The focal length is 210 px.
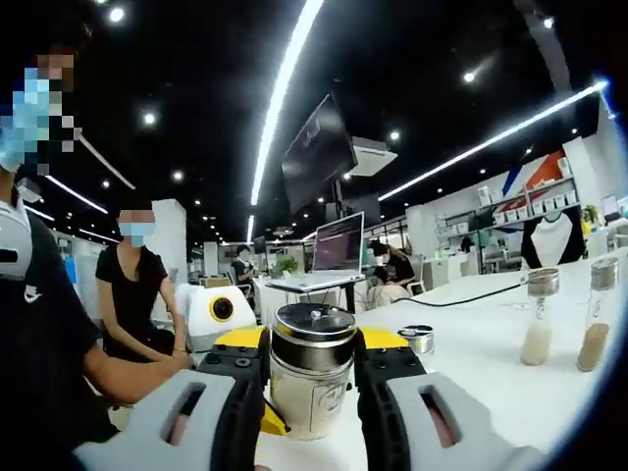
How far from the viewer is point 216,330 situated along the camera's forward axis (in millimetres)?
168

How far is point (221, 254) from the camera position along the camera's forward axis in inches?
239.68

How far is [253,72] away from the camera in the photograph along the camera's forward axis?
172.5 centimetres

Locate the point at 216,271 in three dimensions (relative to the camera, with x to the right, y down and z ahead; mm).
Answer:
(-2945, 1101, 5829)

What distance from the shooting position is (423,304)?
1.948 ft

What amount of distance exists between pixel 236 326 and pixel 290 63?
6.195ft

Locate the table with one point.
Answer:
[472,363]

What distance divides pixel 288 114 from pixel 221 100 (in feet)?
3.220

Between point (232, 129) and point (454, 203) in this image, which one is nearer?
point (232, 129)

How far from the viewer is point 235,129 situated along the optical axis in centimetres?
267.5

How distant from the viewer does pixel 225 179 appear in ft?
13.439

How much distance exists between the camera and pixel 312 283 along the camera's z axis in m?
0.702

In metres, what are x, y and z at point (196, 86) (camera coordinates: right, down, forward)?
(-1.381, -1.776, 1.711)

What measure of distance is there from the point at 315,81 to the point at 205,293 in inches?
104.43

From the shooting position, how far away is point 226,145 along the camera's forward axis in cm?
303.2

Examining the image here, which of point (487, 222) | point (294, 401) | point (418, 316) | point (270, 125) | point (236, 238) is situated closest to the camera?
point (294, 401)

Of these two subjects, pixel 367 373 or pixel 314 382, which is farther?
pixel 314 382

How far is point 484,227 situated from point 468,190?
204.0cm
